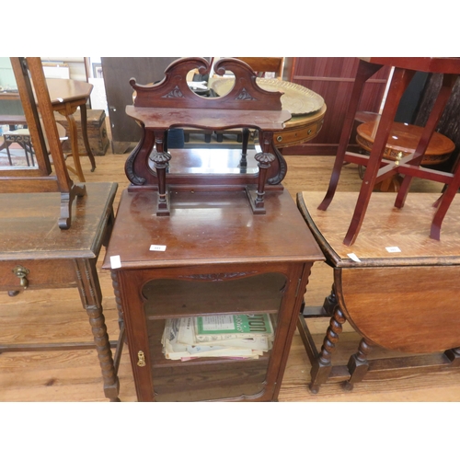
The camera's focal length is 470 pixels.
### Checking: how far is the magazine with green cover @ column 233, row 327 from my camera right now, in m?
1.501m.

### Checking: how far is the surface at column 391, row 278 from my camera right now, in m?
1.363m.

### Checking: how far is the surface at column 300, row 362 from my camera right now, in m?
1.793m.

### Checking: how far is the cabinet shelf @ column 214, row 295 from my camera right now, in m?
1.419m.

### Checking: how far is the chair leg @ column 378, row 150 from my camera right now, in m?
1.265m.

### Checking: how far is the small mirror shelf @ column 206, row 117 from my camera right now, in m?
1.304m.

